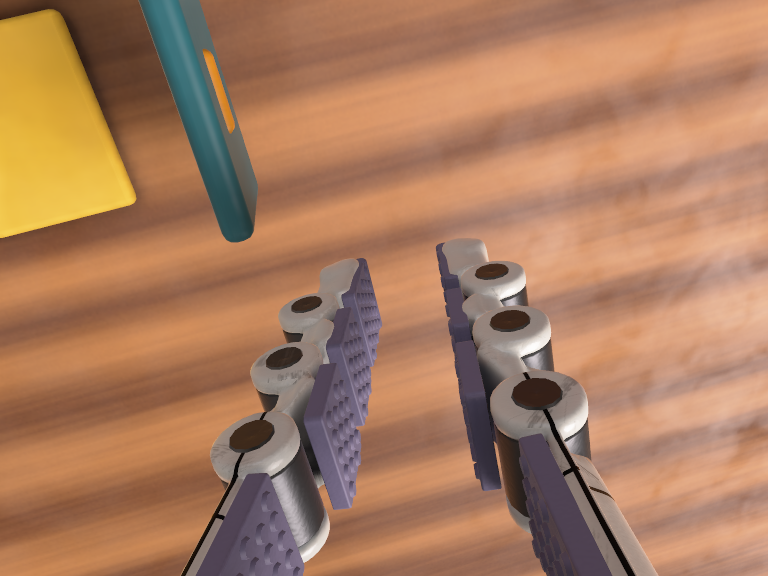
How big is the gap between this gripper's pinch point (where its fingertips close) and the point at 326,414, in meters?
0.052

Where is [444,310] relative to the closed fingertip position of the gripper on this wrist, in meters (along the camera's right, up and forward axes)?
(0.026, -0.005, 0.158)

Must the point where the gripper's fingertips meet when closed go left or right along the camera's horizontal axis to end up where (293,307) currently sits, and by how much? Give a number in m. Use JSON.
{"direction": "left", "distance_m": 0.028}

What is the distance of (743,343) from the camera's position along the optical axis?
35.1cm

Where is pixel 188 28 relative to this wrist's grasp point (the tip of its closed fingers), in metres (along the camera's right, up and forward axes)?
(-0.058, 0.077, 0.004)

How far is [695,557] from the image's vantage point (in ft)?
1.385

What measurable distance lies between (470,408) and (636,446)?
32.0cm

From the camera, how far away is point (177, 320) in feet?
0.931

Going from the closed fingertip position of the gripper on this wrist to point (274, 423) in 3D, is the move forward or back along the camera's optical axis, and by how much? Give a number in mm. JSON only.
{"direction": "back", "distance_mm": 51}

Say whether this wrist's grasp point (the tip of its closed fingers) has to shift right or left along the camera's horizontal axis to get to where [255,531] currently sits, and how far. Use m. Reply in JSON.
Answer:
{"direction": "left", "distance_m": 0.025}

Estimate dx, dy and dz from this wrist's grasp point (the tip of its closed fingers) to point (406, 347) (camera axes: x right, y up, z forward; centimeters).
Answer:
(0.6, -2.5, 16.3)

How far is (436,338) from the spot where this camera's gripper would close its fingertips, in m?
0.166

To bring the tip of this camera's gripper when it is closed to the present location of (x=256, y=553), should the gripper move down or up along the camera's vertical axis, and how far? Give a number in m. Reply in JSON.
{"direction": "down", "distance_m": 0.031}

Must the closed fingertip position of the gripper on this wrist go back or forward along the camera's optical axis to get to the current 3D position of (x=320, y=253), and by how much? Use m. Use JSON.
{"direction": "forward", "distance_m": 0.134}

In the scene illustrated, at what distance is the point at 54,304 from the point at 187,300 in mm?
60

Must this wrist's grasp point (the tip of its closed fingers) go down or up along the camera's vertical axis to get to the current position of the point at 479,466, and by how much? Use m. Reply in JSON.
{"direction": "down", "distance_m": 0.024}

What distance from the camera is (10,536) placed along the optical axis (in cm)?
31.5

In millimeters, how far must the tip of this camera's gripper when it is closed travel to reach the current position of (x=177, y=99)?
86

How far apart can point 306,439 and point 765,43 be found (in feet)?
0.991

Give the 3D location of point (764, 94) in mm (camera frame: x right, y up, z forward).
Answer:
(192, 98, 291)
